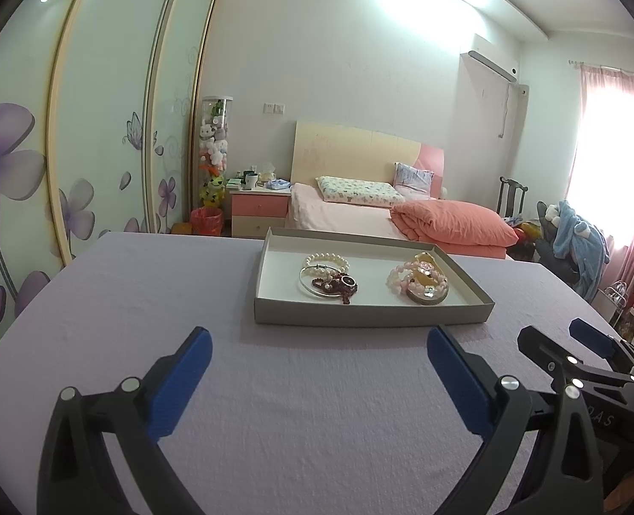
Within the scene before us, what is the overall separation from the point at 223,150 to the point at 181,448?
206.2 centimetres

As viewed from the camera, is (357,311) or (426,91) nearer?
(357,311)

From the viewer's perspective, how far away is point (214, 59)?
5.225 feet

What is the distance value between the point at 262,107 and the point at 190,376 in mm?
2251

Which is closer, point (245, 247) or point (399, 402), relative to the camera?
point (399, 402)

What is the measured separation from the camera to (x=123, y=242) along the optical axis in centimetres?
39.0

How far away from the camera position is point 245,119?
1.902 metres

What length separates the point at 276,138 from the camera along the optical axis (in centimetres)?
202.7

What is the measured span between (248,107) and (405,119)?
141.6 centimetres

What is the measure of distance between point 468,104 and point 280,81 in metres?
1.931

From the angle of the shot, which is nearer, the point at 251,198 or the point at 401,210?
the point at 401,210

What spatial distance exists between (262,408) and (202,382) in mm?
59

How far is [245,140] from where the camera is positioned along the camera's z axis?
6.507 feet

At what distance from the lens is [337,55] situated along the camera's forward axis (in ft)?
5.751

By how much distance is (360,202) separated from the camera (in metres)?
1.864

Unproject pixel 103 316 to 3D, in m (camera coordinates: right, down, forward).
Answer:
(-0.257, 0.071, 0.230)

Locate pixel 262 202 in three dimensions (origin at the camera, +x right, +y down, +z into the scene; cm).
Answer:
(-41.0, -41.4, 190.9)

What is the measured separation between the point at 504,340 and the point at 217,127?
2.080 meters

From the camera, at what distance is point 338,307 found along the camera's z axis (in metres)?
0.273

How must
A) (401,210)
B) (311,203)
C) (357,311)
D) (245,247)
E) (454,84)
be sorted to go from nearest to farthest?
1. (357,311)
2. (245,247)
3. (401,210)
4. (311,203)
5. (454,84)

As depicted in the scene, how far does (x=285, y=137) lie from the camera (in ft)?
6.677

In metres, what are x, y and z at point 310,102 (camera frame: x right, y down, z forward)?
(-0.061, -1.306, 1.927)

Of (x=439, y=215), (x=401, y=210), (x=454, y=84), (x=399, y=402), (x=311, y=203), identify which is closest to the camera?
(x=399, y=402)
